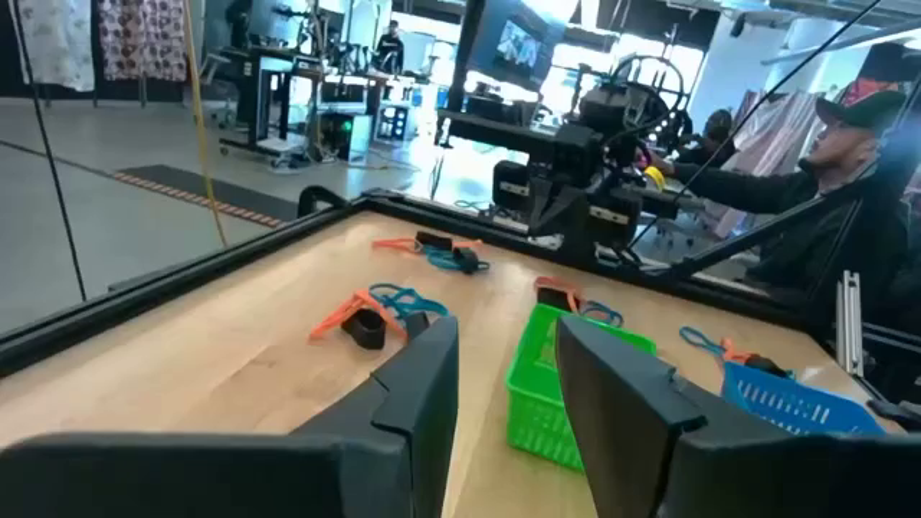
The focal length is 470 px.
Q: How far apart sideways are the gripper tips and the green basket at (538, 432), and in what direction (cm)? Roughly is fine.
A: 4 to the right
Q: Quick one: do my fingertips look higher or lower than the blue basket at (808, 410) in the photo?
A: Higher.
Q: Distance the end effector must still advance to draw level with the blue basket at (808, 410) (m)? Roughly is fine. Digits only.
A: 0.24
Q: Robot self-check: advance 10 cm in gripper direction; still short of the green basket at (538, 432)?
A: Yes.
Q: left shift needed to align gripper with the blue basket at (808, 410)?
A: No.
